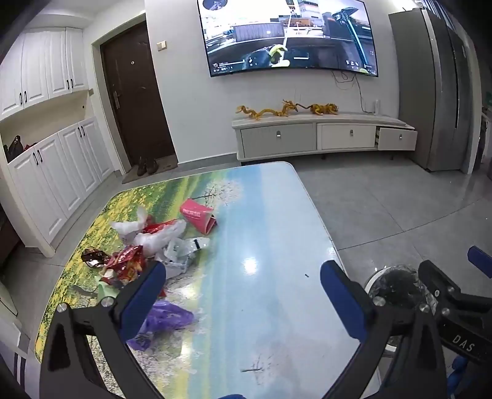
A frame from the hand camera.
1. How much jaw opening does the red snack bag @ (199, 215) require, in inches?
1.6 in
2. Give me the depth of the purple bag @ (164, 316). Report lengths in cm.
18.1 cm
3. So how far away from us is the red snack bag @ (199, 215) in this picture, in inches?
12.6 in
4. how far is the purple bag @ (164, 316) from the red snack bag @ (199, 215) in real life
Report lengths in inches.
7.1 in
